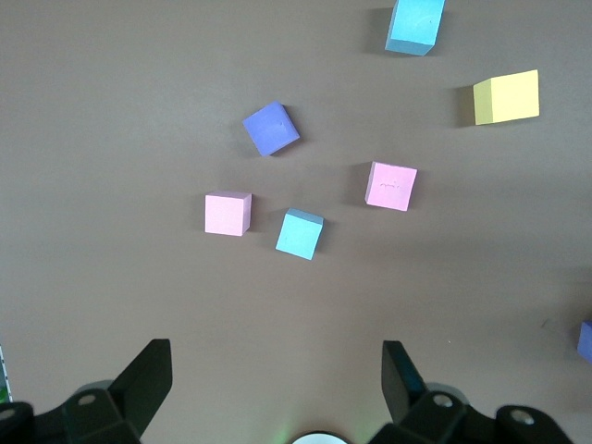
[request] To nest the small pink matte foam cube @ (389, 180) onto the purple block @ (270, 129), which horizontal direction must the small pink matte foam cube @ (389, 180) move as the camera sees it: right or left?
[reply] Left
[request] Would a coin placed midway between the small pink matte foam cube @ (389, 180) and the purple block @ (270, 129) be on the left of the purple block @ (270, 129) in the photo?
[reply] No
